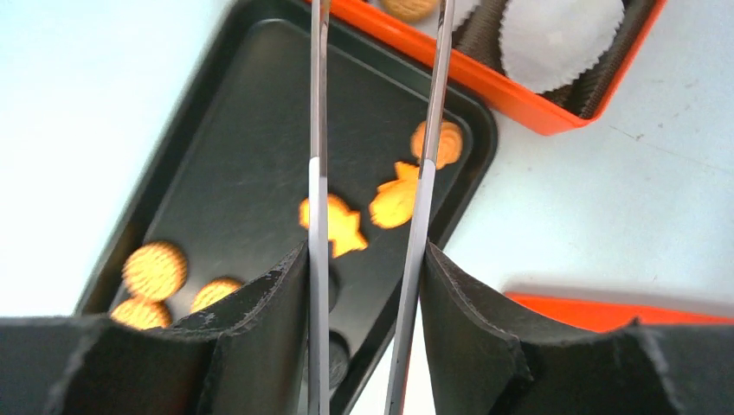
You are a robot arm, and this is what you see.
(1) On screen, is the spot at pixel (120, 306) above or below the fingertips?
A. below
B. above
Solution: A. below
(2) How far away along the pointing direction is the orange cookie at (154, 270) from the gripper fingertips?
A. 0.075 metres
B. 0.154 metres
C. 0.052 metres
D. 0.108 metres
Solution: A. 0.075 metres
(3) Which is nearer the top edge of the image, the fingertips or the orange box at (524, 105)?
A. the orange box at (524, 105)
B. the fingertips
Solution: A. the orange box at (524, 105)
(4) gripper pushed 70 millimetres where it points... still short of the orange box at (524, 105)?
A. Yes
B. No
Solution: A. Yes
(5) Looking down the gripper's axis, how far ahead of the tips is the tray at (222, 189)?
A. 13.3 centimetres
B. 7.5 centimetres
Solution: A. 13.3 centimetres
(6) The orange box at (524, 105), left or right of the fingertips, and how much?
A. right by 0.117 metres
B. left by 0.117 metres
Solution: A. right by 0.117 metres
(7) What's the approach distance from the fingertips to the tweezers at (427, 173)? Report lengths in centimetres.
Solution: 1.6 centimetres
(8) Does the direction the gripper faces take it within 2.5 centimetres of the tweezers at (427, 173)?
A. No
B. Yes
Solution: A. No
